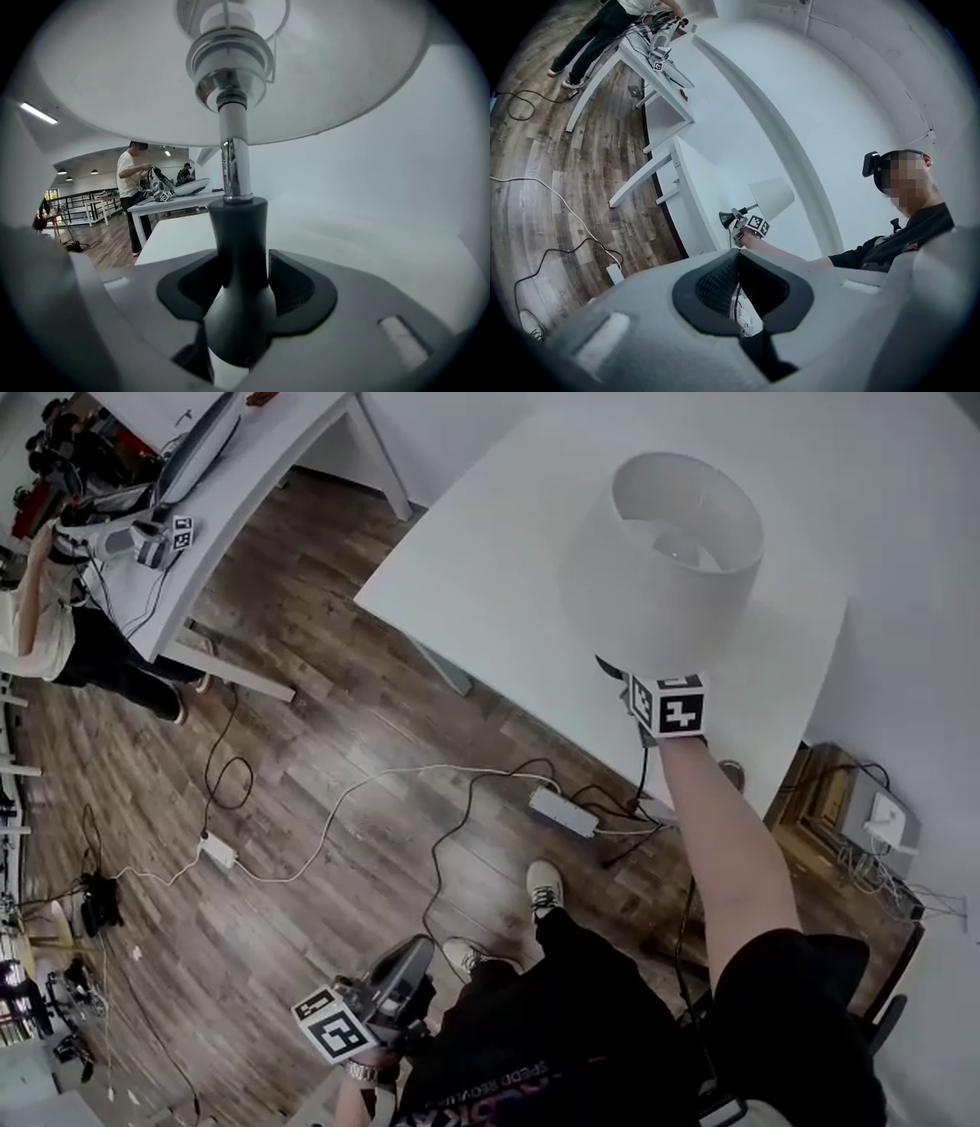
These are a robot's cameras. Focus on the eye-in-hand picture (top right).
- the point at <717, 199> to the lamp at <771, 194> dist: 0.30 m
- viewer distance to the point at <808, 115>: 0.80 m
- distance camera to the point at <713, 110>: 1.07 m
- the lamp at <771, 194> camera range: 0.49 m
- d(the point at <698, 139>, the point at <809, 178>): 1.10 m
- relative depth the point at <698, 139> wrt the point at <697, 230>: 0.62 m
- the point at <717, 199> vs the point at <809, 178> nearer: the point at <717, 199>
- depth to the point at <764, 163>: 0.98 m
